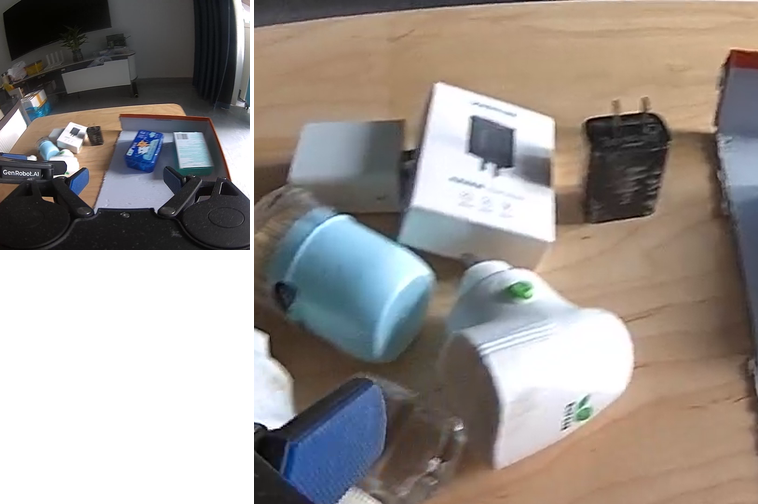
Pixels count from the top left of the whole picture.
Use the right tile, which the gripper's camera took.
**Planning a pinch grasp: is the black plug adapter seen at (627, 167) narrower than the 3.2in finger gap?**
Yes.

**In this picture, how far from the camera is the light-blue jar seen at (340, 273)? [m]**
Somewhere near 0.229m.

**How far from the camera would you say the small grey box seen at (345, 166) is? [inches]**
The depth is 11.2in.

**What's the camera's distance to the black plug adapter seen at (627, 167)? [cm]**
Approximately 28.8cm.

